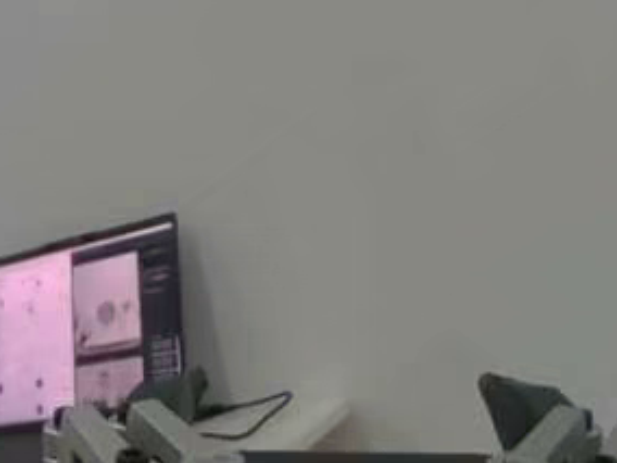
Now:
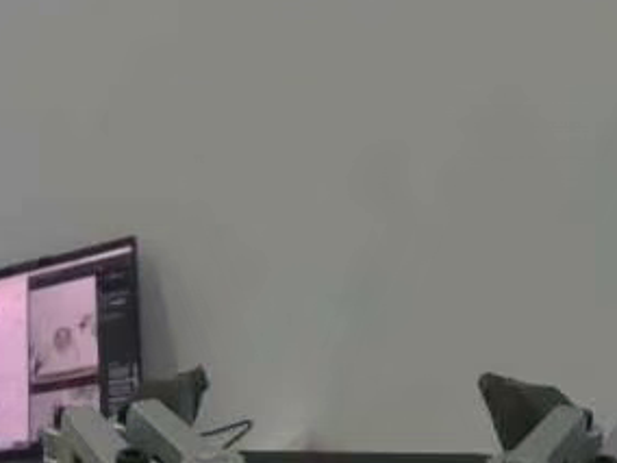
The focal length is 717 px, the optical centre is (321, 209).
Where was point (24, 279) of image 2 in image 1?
[68, 255]
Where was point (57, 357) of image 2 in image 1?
[102, 330]
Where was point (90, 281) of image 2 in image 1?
[131, 257]
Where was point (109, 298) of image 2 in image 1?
[151, 273]
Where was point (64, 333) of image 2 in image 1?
[107, 307]
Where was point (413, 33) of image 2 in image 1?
[449, 8]
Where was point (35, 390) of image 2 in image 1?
[81, 361]
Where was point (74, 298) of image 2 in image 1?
[117, 274]
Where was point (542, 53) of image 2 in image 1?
[580, 26]
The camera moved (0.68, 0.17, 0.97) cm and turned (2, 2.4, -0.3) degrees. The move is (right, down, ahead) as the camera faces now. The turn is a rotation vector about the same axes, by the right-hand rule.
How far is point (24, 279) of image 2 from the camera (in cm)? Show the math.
Match in image 1: (68, 255)
Lens distortion: small
Corrected for the turn = (68, 255) rotated by (-2, -2.4, 0.3) degrees = (33, 280)
Parallax in x = 33 - 24 = 9 px, too small to triangulate
Estimated depth ≈ 93.6 cm
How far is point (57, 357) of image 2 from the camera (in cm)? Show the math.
Match in image 1: (102, 330)
Lens distortion: small
Corrected for the turn = (102, 330) rotated by (-2, -2.4, 0.3) degrees = (66, 357)
Parallax in x = 66 - 57 = 9 px, too small to triangulate
Estimated depth ≈ 89.0 cm
